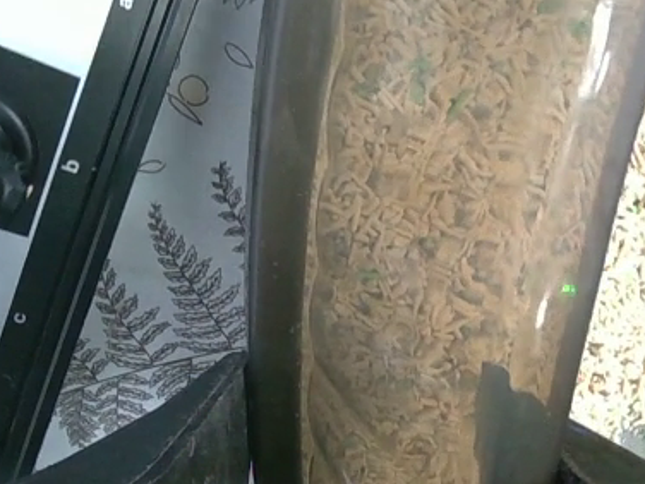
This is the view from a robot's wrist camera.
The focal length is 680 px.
distance from camera to the surface at <194, 33>? Roughly is fine. Answer in a sentence. The surface at <194, 33> lies at roughly 17 centimeters from the camera.
From this vantage point, how far off is the surface at <189, 249>? Roughly is fine. Answer in a sentence. The z-distance from the camera to the surface at <189, 249> is 18 centimeters.
How much depth separates the surface at <148, 465> from the surface at <644, 294>? Roughly is fine. Answer in a sentence. Relative to the camera, the surface at <644, 294> is deeper than the surface at <148, 465> by 14 centimeters.
depth from camera for the surface at <156, 314>
Roughly is fine. Answer in a sentence. The surface at <156, 314> appears at a camera distance of 18 centimeters.
what depth is the surface at <88, 211> at
Roughly is fine. Answer in a sentence. The distance between the lens and the surface at <88, 211> is 15 centimeters.
Work out how far the surface at <60, 352> is from the camera's viewpoint. Roughly is fine. Tell me briefly. The surface at <60, 352> sits 15 centimeters from the camera.
Distance from the surface at <148, 465> to the surface at <88, 211>? Roughly is fine. Answer in a sentence. The actual distance between the surface at <88, 211> and the surface at <148, 465> is close to 8 centimeters.
